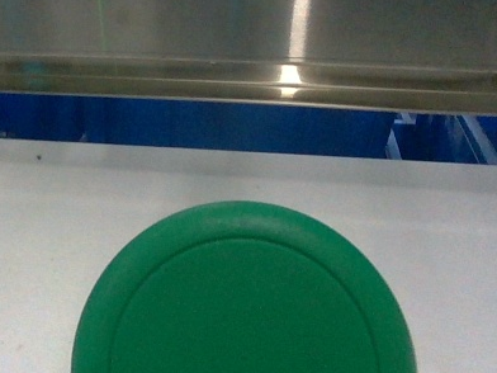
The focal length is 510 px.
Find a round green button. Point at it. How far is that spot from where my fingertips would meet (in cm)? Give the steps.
Where the fingertips would meet: pixel (225, 318), depth ~ 10.1 cm
Round green button: pixel (244, 363), depth ~ 6.3 cm
Ahead = object depth - fingertip depth = 6.3 - 10.1 = -3.8 cm
Right of the fingertips ~ -0.1 cm
Down from the fingertips ~ -0.3 cm
Distance = sqrt(ahead**2 + right**2 + down**2) = sqrt((-3.8)**2 + (-0.1)**2 + (-0.3)**2) = 3.8 cm
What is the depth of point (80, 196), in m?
0.44
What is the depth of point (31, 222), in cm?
42.1
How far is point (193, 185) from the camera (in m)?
0.44
